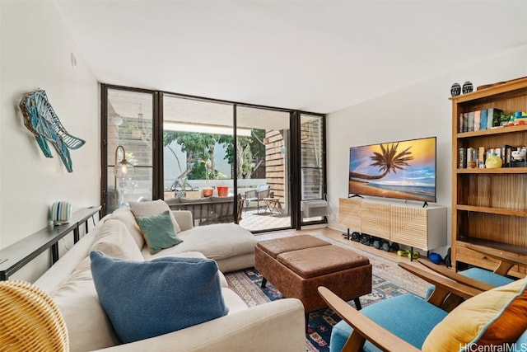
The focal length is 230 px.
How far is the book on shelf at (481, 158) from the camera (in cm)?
253.3
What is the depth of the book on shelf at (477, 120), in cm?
253.7
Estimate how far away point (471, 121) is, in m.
2.605
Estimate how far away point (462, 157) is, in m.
2.664
